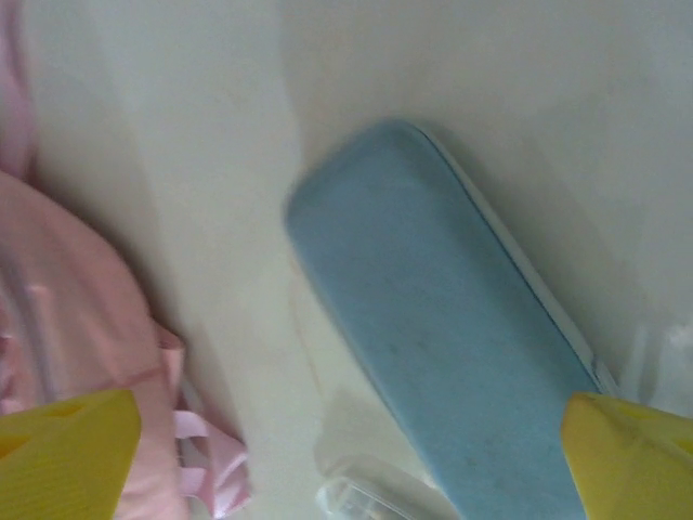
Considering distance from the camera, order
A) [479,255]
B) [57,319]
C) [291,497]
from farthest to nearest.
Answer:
[291,497] > [57,319] > [479,255]

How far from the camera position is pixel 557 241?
16.7cm

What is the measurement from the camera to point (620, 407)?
82mm

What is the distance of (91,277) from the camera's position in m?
0.248

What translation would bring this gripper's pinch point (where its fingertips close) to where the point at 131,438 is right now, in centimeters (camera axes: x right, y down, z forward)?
(-4.8, 0.6, -0.1)

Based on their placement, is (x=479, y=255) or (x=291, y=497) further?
(x=291, y=497)

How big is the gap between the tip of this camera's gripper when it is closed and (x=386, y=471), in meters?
0.162

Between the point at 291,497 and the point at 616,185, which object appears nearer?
the point at 616,185

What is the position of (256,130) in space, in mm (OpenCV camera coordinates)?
(-44, -65, 213)

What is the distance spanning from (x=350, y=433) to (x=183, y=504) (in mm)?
131

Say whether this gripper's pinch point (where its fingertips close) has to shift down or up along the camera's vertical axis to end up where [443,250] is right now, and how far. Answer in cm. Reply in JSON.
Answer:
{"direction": "up", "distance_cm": 3.7}

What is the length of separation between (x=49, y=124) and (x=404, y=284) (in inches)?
10.60

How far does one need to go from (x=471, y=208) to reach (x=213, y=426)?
22.4cm

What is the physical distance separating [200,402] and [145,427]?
4.5 cm

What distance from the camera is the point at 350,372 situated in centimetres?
22.6

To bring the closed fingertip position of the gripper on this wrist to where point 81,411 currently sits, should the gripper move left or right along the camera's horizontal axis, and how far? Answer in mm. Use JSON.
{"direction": "left", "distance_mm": 51}

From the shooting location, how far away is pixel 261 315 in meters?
0.242

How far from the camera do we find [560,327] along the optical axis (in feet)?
0.489

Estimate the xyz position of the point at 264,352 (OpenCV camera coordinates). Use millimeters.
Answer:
(-47, 54, 249)

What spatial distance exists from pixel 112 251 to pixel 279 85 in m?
0.151

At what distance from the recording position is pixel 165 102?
0.765 feet

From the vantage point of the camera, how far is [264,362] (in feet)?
0.823

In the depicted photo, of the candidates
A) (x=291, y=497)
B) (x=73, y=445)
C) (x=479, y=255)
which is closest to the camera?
(x=73, y=445)

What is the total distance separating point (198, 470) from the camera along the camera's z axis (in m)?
0.277

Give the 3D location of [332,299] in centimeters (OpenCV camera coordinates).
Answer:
(-0.5, 1.6, 17.7)

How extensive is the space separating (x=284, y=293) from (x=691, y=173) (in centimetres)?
18.1

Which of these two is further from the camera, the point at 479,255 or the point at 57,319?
the point at 57,319
